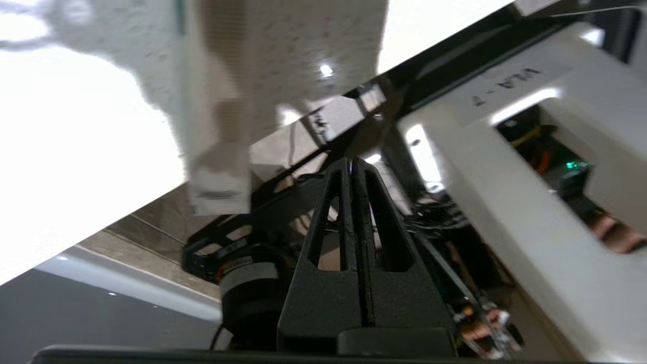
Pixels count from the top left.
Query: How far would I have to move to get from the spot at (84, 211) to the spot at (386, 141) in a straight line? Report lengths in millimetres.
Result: approximately 259 millimetres
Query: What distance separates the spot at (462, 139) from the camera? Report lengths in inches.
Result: approximately 11.5 inches
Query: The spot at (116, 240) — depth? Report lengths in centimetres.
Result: approximately 60.3 centimetres
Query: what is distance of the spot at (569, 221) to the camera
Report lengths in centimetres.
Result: approximately 21.8 centimetres
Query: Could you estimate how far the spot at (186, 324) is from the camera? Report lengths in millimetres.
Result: approximately 897 millimetres
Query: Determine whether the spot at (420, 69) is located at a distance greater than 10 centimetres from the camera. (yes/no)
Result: yes
